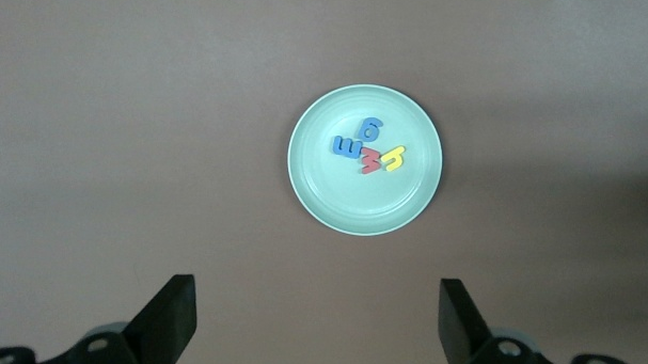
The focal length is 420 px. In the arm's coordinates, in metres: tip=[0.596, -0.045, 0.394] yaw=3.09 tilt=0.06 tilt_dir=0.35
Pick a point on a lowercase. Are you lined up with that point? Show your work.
Lowercase: at (368, 153)
Spot straight below the gripper: (354, 156)
Error right in the picture ≈ 0.019 m
Error up in the picture ≈ 0.004 m
Picture right, in the arm's axes = (cos(yaw), sin(yaw)) = (cos(3.09), sin(3.09)) = (-0.999, 0.052)
Picture up, in the arm's axes = (-sin(yaw), cos(yaw)) = (-0.052, -0.999)
Move = error right · picture right + error up · picture up = 0.019 · (-0.999, 0.052) + 0.004 · (-0.052, -0.999) = (-0.019, -0.003) m
Target = tip + move = (0.596, -0.045) + (-0.019, -0.003) = (0.577, -0.048) m
Distance to move = √((-0.019)² + (-0.003)²) = 0.019 m
Lined up (within 0.02 m)? 0.019 < 0.02, so yes
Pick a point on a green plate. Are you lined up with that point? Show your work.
Green plate: at (319, 191)
Spot straight below the gripper: (354, 156)
Error right in the picture ≈ -0.048 m
Error up in the picture ≈ -0.049 m
Picture right, in the arm's axes = (cos(yaw), sin(yaw)) = (cos(3.09), sin(3.09)) = (-0.999, 0.052)
Picture up, in the arm's axes = (-sin(yaw), cos(yaw)) = (-0.052, -0.999)
Move = error right · picture right + error up · picture up = -0.048 · (-0.999, 0.052) + (-0.049) · (-0.052, -0.999) = (0.051, 0.046) m
Target = tip + move = (0.596, -0.045) + (0.051, 0.046) = (0.647, 0.001) m
Distance to move = √(0.051² + 0.046²) = 0.069 m
Lined up (within 0.02 m)? 0.069 ≥ 0.02, so no
